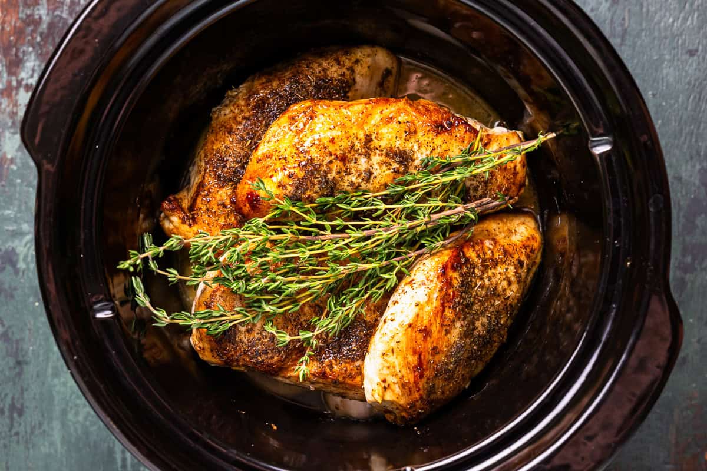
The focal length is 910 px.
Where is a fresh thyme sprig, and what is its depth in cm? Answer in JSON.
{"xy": [326, 250], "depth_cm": 36.8}
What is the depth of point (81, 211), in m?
0.380
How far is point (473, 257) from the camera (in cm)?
39.2
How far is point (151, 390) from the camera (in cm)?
38.7
